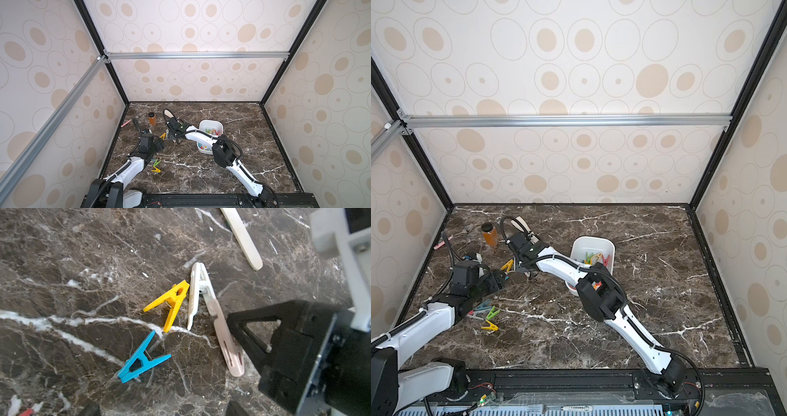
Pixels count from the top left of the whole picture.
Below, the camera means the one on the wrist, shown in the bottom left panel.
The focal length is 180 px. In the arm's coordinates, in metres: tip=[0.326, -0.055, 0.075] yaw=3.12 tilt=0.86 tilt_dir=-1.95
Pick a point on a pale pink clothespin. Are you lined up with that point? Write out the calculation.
Pale pink clothespin: pixel (227, 342)
Where the gripper would land, going straight down: (133, 396)
Error right in the image ≈ 0.101 m
Error up in the image ≈ 0.048 m
Image right, in the arm's axes = (cos(yaw), sin(yaw)) = (cos(3.12), sin(3.12)) = (-1.000, 0.022)
Image up, in the arm's axes = (-sin(yaw), cos(yaw)) = (-0.022, -1.000)
Move = error right * image right + error up * image up = 0.101 * (-1.000, 0.022) + 0.048 * (-0.022, -1.000) = (-0.102, -0.046) m
Target = tip + move = (0.326, -0.055) + (-0.102, -0.046) = (0.224, -0.101) m
Distance to move = sqrt((-0.102)^2 + (-0.046)^2) = 0.112 m
Lined up (within 0.02 m)? 0.112 >= 0.02, so no
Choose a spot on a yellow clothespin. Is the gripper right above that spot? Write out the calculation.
Yellow clothespin: pixel (171, 302)
Where the gripper would land, going straight down: (133, 396)
Error right in the image ≈ 0.034 m
Error up in the image ≈ 0.083 m
Image right, in the arm's axes = (cos(yaw), sin(yaw)) = (cos(3.12), sin(3.12)) = (-1.000, 0.022)
Image up, in the arm's axes = (-sin(yaw), cos(yaw)) = (-0.022, -1.000)
Move = error right * image right + error up * image up = 0.034 * (-1.000, 0.022) + 0.083 * (-0.022, -1.000) = (-0.036, -0.082) m
Target = tip + move = (0.326, -0.055) + (-0.036, -0.082) = (0.290, -0.137) m
Distance to move = sqrt((-0.036)^2 + (-0.082)^2) = 0.090 m
Lined up (within 0.02 m)? 0.090 >= 0.02, so no
